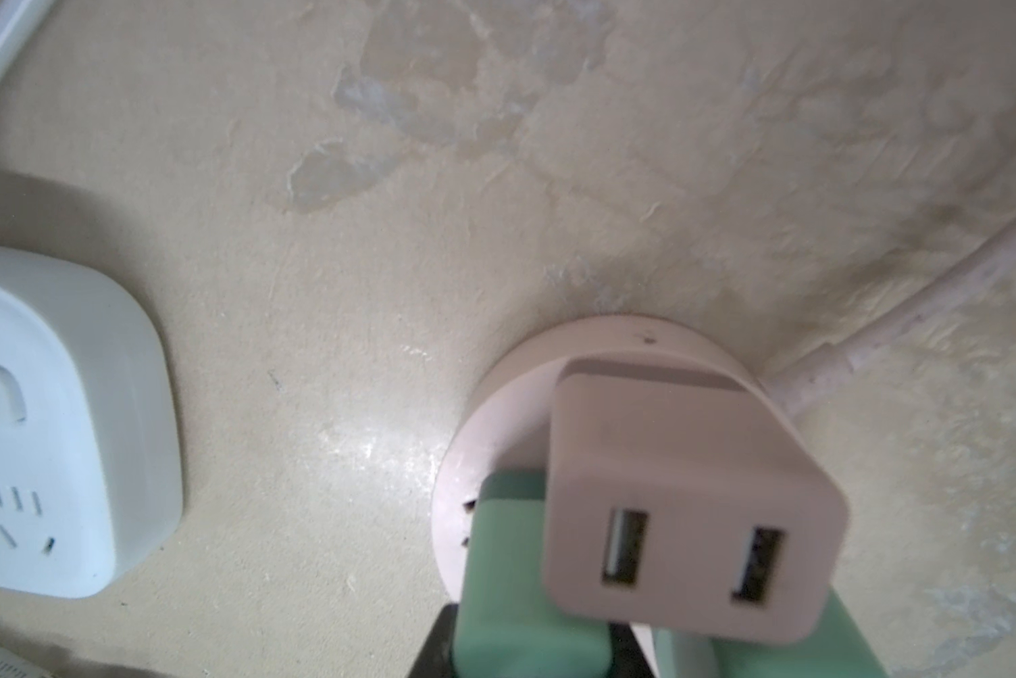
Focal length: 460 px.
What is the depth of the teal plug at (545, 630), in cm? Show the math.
Actual size: about 2.4 cm
Endpoints: (455, 630), (607, 630)
Size in pixels = 607 - 455 = 152 px
Distance from the camera = focal length * actual size / size in pixels = 460 * 2.4 / 152 = 7.3 cm
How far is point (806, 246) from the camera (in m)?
0.118
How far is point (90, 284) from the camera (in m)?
0.130
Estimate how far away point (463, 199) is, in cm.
12.2
